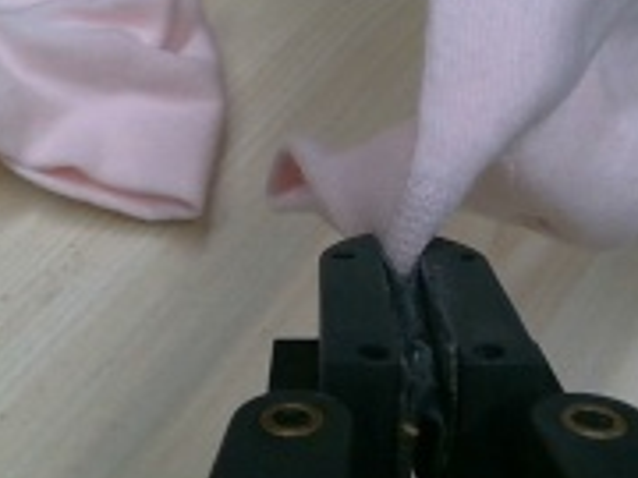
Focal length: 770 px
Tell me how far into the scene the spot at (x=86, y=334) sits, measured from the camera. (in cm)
Around 18.0 cm.
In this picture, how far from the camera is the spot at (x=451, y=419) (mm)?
Somewhere near 80 mm.
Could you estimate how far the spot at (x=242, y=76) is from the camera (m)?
About 0.221 m from the camera.
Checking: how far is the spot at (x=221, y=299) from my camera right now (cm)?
Depth: 18.8 cm.
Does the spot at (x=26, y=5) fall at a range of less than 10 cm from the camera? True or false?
False
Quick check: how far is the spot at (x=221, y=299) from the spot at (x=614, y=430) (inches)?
It comes to 5.1 in.
